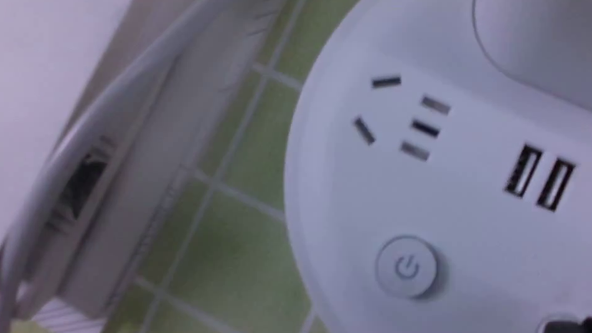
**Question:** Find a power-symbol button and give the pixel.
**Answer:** (407, 267)

